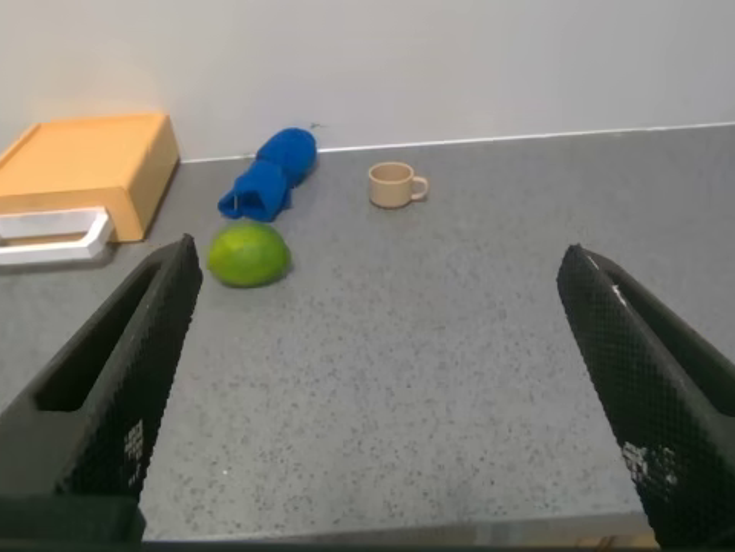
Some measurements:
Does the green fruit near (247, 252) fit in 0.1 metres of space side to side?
yes
